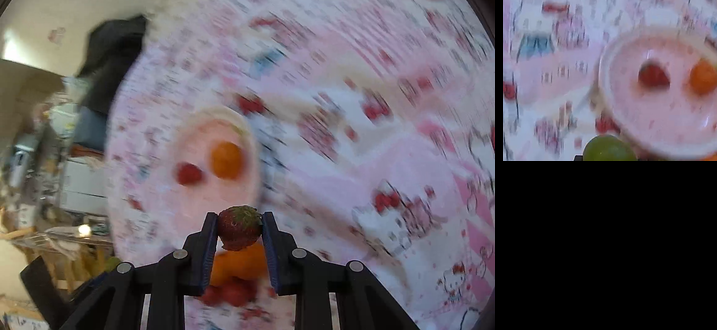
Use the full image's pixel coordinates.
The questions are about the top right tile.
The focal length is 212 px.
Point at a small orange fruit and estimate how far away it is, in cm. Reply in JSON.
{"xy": [703, 76], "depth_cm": 26.2}
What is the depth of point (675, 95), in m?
0.28
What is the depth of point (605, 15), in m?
0.31
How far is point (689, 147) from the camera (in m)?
0.23
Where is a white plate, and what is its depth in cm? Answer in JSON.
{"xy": [608, 81], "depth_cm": 25.1}
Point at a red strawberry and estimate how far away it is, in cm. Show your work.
Pixel: (654, 74)
Edge pixels: (654, 62), (654, 89)
Size in pixels = 89 - 62 = 27 px
Physical size ≈ 3.5 cm
Distance = focal length · physical size / size in pixels = 212 · 3.5 / 27 = 27.5 cm
